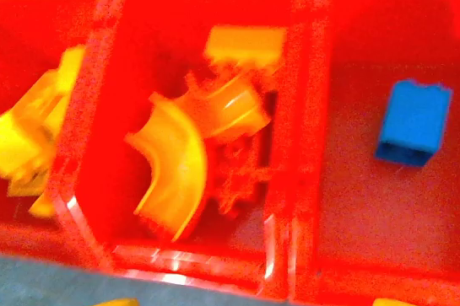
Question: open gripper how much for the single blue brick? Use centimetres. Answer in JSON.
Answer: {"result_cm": 3.4}

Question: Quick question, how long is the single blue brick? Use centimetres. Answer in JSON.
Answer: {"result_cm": 5.1}

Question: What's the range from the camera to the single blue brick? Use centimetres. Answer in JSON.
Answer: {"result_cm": 19.0}

